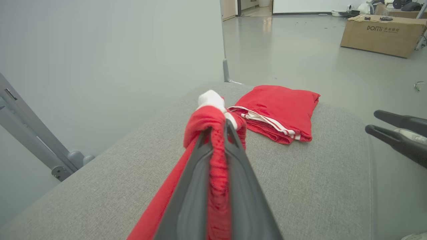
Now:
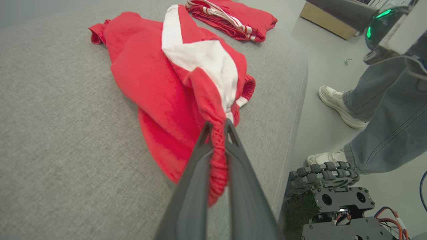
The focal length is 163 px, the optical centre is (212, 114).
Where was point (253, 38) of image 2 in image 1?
[297, 138]
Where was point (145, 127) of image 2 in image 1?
out of view
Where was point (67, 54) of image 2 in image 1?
[135, 207]
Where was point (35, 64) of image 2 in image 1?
[112, 223]
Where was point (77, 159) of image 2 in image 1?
out of view
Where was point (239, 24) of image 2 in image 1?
[281, 129]
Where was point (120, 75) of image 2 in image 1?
out of view
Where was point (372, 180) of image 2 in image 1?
out of view
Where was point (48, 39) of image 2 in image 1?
[121, 186]
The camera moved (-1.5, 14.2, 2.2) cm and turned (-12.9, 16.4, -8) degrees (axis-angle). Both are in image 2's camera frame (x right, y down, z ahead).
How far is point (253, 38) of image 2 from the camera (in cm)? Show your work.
Same point in image 1: (297, 138)
Lens distortion: small
With the camera's turn undone = (297, 138) rotated by (12.9, -16.4, 8) degrees = (242, 108)
Shift in y = 108 − 38 = 70 px
Pixels from centre = 108 − 114 = -6 px
Depth = (focal length × move down − pixels from centre × move ahead) ÷ shift = (163 × 14.2 − (-6) × 2.2) ÷ 70 = (2314.6 − (-13.2)) ÷ 70 = 2327.8 ÷ 70 = 33.3 cm
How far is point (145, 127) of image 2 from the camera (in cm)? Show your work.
Same point in image 1: out of view, so can't triangulate
Depth by eye ≈ 14.6 cm
